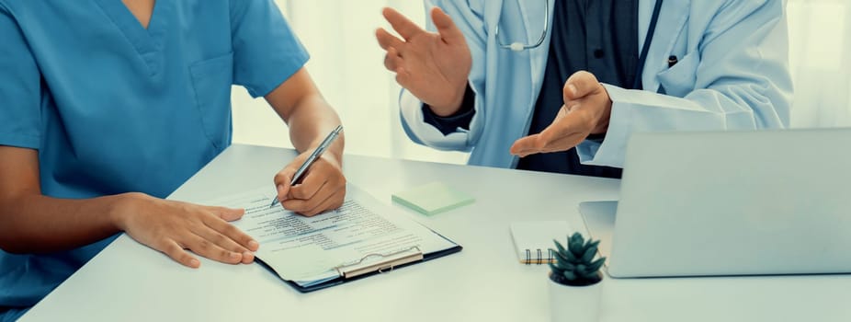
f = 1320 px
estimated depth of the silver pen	1.75 m
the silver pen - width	0.01 m
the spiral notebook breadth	0.07 m
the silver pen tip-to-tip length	0.15 m
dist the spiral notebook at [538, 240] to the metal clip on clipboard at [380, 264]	0.20 m
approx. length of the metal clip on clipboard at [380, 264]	0.10 m
